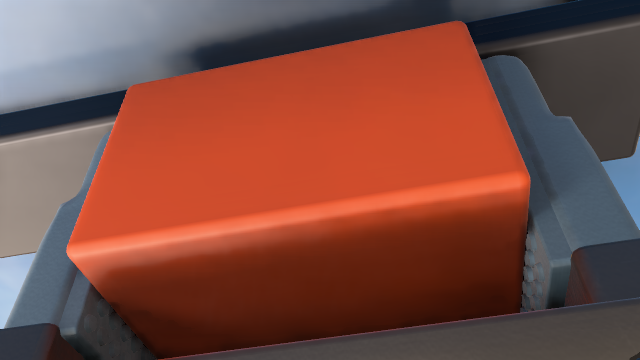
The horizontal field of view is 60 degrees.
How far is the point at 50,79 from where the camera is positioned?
0.129m

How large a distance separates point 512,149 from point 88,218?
66 millimetres

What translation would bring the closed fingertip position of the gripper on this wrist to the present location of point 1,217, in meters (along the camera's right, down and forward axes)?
(-0.082, 0.015, 0.013)

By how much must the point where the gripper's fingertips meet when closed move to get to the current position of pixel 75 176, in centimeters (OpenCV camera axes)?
(-5.9, 0.5, 0.3)

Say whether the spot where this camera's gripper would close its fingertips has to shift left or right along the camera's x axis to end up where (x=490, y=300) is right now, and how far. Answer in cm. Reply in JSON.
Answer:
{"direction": "right", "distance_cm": 2.9}

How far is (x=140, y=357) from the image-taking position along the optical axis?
0.104 metres

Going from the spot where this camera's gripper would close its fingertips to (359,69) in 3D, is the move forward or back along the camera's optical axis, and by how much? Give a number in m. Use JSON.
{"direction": "back", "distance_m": 0.030}

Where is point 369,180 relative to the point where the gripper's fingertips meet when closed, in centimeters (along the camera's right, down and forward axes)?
(0.7, 0.6, -5.1)

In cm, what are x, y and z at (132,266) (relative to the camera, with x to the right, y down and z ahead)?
(-2.9, 1.3, 8.6)

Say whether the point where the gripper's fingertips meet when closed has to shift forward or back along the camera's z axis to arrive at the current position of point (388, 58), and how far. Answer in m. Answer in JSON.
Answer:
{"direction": "back", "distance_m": 0.030}

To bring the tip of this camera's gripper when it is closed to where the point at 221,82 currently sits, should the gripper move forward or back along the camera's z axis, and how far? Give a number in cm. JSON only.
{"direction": "back", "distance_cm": 2.3}

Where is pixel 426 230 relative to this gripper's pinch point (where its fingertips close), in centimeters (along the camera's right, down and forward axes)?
(1.6, 1.3, -5.0)

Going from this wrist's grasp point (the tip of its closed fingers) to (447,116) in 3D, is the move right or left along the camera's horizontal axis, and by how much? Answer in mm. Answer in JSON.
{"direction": "right", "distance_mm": 20}

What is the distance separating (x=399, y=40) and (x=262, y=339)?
6.2cm

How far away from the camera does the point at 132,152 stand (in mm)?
98

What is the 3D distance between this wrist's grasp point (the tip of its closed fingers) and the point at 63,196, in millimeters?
65

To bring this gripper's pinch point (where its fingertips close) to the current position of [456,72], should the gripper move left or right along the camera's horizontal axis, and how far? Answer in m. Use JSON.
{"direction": "right", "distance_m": 0.024}

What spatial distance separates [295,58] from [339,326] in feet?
0.169

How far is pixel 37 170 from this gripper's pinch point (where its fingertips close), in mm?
67

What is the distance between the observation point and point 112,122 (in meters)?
0.123
